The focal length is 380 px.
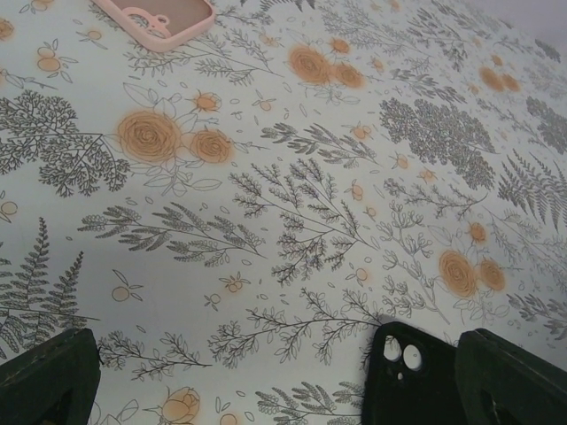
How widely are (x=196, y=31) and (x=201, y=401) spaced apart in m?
0.258

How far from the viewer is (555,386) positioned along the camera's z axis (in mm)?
65

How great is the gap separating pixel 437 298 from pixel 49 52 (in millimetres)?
322

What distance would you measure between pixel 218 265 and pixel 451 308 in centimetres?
18.4

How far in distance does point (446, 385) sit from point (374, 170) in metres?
0.169

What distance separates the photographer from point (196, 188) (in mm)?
246

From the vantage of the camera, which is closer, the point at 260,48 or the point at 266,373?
the point at 266,373

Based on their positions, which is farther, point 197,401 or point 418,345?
point 418,345

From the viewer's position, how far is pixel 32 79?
0.229m

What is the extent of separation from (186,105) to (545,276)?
1.158 feet

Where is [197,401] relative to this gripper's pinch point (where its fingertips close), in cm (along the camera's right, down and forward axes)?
(-4.3, 6.3, 9.9)

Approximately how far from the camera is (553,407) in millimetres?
64

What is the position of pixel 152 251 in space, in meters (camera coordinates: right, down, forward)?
(-0.075, 0.023, 0.217)

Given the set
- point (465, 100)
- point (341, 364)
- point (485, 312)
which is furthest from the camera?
point (465, 100)

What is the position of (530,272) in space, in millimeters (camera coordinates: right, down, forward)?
(225, 55, 355)

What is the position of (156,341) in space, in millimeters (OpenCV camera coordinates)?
(-67, 67, 198)

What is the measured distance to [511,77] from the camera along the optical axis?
0.518 m

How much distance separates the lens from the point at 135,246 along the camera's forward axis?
0.214 m

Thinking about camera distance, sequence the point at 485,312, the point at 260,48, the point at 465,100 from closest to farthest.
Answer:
the point at 485,312, the point at 260,48, the point at 465,100

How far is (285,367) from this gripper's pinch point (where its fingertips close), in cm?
13.8

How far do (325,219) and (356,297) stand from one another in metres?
0.059

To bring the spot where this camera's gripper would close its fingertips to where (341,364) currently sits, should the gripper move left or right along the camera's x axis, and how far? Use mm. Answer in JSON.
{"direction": "right", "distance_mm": 37}

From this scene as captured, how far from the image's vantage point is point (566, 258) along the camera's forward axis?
0.389m

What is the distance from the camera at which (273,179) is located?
0.904 feet

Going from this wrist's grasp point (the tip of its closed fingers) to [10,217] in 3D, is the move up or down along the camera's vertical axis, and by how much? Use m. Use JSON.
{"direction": "up", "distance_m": 0.032}

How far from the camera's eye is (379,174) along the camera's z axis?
325 mm

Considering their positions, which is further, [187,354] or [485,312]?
[485,312]
